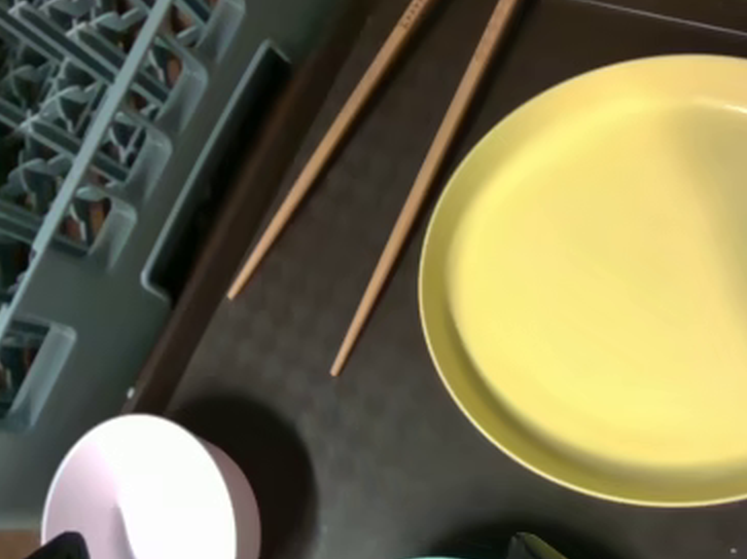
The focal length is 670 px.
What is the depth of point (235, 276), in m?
0.374
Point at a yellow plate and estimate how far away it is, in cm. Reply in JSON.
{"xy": [686, 286], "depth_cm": 27.5}
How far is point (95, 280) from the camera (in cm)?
34.1
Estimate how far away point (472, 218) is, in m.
0.314
